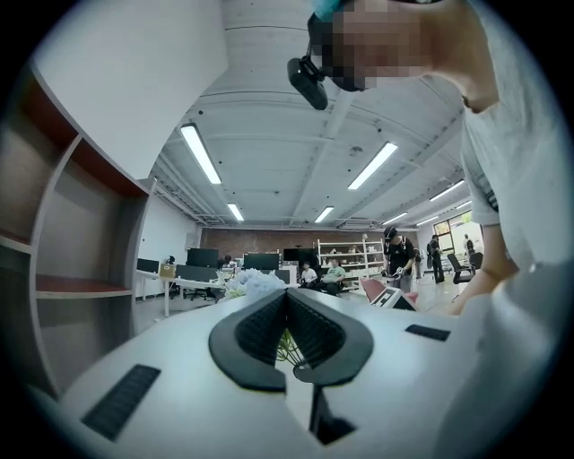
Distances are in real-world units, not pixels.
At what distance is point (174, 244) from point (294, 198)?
387.6 cm

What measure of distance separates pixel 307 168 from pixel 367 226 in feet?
11.909

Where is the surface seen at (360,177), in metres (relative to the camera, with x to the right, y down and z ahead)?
(1.294, -0.841, 2.102)

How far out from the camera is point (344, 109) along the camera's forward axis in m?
1.197

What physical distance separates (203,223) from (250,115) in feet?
13.223

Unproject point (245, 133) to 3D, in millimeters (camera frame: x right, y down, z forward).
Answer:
(-530, -1219, 1542)

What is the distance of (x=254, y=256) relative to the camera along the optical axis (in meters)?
2.262

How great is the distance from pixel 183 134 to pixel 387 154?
262.4cm

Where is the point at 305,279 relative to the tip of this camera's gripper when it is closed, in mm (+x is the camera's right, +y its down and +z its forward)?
(602, 1612, 3858)

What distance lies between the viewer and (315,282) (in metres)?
3.823

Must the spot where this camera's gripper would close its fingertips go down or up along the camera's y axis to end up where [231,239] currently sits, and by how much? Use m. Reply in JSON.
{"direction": "down", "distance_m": 0.444}

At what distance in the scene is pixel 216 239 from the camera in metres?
4.359

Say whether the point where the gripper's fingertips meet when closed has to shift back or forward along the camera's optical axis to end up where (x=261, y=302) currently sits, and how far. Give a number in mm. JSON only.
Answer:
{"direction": "back", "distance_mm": 25}

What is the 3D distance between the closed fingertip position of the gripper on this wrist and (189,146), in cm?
200.7

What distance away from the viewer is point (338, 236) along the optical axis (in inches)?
192.99

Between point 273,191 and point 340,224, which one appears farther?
point 340,224

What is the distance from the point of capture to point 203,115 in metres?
1.320

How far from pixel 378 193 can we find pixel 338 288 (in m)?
2.766

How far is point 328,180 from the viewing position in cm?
289.3

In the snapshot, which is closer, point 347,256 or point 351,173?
point 351,173

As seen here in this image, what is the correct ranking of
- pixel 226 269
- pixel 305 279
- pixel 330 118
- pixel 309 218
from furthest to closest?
pixel 309 218 > pixel 305 279 > pixel 226 269 > pixel 330 118

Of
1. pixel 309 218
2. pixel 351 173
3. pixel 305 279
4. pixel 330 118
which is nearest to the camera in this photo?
pixel 330 118

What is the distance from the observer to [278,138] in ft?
6.054

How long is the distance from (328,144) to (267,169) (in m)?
1.277

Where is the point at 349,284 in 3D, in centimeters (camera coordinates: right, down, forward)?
(219.6, 205.0, 418.4)

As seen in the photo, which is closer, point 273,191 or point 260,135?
point 260,135

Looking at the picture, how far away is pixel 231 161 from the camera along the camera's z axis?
89.24 inches
